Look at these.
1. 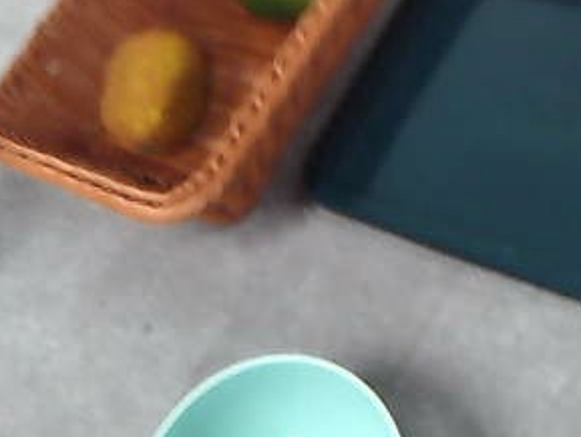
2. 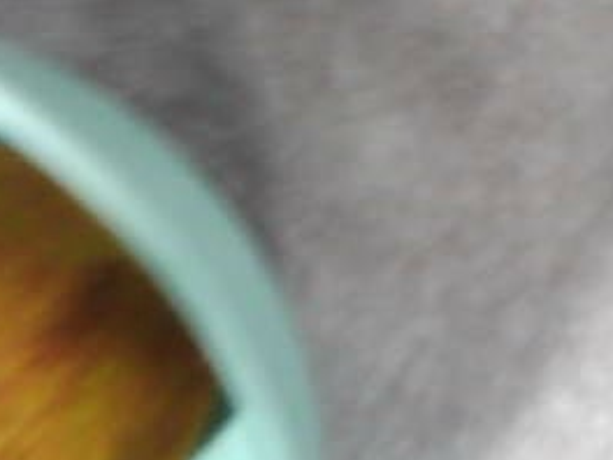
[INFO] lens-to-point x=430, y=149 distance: 149 mm
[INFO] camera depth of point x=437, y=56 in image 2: 145 mm
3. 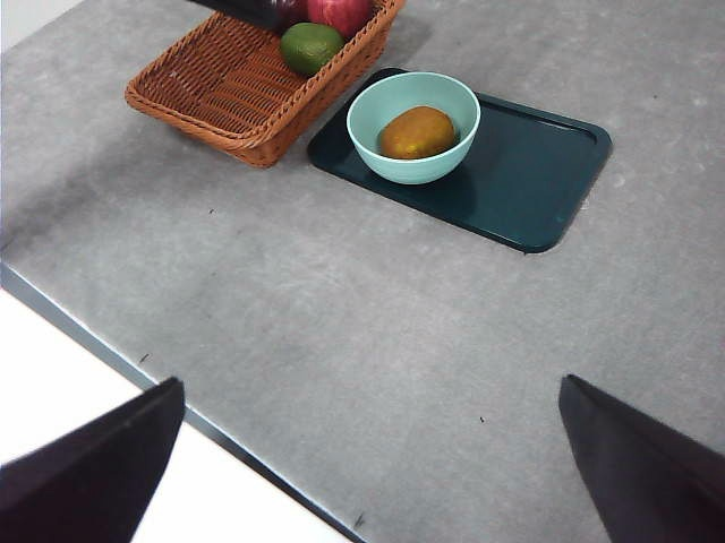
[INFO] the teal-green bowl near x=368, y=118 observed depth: 492 mm
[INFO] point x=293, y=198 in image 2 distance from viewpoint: 156 mm
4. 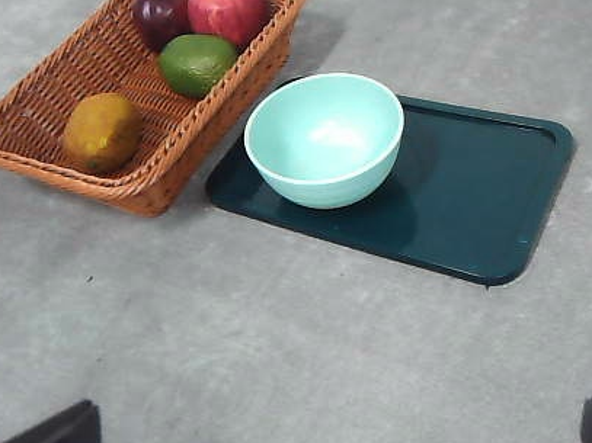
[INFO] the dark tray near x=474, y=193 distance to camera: 489 mm
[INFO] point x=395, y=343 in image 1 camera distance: 416 mm
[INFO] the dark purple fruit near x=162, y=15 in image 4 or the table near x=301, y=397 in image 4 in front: the table
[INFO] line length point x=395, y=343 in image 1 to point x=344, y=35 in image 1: 179 mm
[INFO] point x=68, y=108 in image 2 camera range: 113 mm
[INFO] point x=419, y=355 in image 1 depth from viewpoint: 408 mm
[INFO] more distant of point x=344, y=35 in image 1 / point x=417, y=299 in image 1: point x=344, y=35 in image 1
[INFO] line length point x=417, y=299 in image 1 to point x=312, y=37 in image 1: 138 mm
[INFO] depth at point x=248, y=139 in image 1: 434 mm
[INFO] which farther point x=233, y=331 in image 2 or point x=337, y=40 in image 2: point x=337, y=40 in image 2
